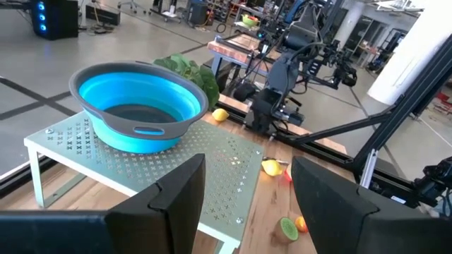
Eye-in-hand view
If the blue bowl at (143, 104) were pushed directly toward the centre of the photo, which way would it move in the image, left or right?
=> Right
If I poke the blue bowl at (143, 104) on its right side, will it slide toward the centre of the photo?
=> No
